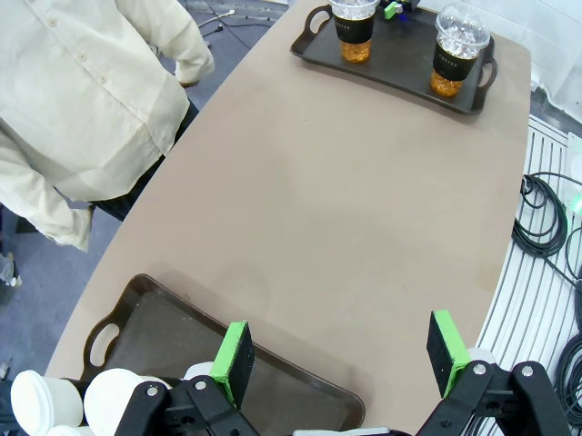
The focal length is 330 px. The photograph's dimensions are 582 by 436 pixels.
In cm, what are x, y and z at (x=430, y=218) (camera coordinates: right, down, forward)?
(20.7, -0.7, 45.9)

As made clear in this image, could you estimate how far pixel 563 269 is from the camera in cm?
52.7

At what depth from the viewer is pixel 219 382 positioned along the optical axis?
99mm

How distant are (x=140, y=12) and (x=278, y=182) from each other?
42.8cm

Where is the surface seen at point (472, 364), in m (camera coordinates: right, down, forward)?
(0.055, 0.043, 0.082)

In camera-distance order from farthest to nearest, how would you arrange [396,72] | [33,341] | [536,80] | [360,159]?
[33,341] → [536,80] → [396,72] → [360,159]

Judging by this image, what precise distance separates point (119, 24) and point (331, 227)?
510 millimetres

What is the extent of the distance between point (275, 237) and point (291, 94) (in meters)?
0.27

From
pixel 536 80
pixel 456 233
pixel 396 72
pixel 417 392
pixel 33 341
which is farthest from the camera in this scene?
pixel 33 341

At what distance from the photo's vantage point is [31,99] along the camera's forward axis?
1.255 ft

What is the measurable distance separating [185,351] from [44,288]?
5.677 feet

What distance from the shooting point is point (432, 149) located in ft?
1.63

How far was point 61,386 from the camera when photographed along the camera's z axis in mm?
291

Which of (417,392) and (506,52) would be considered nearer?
(417,392)

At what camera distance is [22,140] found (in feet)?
1.40

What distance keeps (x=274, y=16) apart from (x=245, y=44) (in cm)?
27.9

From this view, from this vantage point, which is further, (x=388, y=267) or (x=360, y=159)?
(x=360, y=159)

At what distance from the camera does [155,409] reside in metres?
0.08

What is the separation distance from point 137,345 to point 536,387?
49.9cm

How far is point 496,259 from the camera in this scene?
424 mm

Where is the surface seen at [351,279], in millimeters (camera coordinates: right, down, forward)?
(83, 77, 441)

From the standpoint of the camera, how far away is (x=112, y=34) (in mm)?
445

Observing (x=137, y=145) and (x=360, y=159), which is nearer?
(x=360, y=159)
